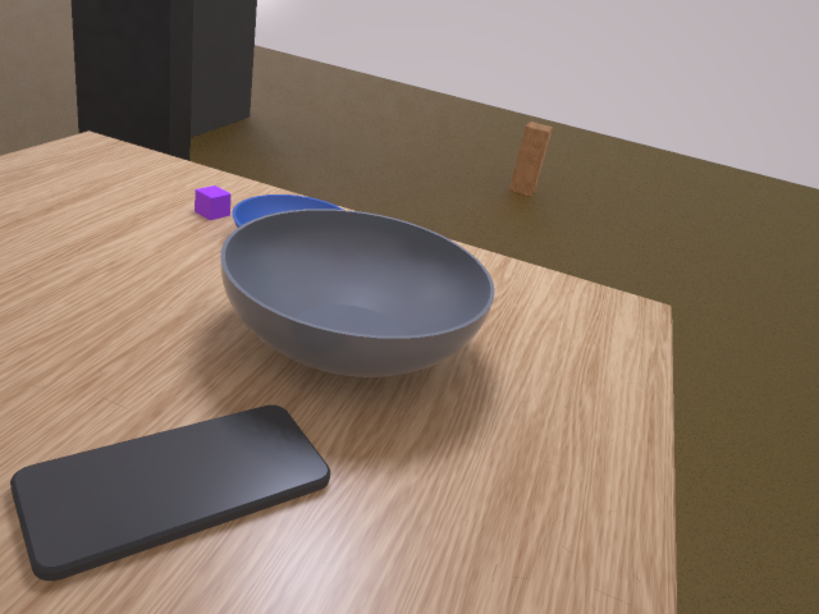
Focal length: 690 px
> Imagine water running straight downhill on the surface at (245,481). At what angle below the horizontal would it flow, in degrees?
0°.
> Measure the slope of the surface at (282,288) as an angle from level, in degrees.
36°.
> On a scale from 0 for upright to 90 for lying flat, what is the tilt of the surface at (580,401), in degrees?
90°.
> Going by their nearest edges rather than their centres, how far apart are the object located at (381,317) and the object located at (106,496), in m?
0.030 meters.
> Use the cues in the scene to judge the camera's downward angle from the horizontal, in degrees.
29°.
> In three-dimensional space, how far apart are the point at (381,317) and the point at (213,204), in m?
0.216 meters.
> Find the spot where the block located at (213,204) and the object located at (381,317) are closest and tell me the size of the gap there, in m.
0.132 meters.
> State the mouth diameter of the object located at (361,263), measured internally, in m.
0.184 meters.
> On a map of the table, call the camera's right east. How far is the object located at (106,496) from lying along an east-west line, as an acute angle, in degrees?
35°.
